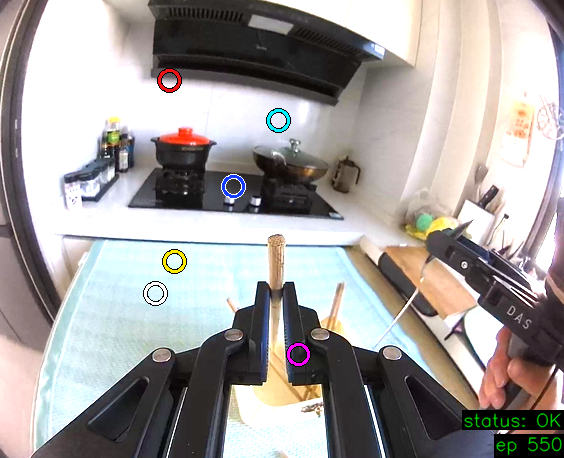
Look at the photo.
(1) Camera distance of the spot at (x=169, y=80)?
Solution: From where the picture was taken, the spot at (x=169, y=80) is about 805 mm away.
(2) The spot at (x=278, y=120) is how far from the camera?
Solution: The distance between the camera and the spot at (x=278, y=120) comes out to 1061 mm.
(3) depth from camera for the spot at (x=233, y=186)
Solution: The camera sees the spot at (x=233, y=186) at a depth of 911 mm.
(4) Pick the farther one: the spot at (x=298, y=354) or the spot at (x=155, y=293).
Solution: Given the spot at (x=298, y=354) and the spot at (x=155, y=293), the farther one from the lens is the spot at (x=155, y=293).
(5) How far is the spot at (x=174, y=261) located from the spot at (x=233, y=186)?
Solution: The spot at (x=233, y=186) lies at a distance from the spot at (x=174, y=261) of about 461 mm.
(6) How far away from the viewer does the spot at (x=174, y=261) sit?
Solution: The range from the camera to the spot at (x=174, y=261) is 531 mm.
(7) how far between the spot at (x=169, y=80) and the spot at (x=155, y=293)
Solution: The straight-line distance between the spot at (x=169, y=80) and the spot at (x=155, y=293) is 923 mm.
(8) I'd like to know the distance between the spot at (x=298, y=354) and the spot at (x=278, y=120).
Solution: The spot at (x=298, y=354) and the spot at (x=278, y=120) are 1146 mm apart.
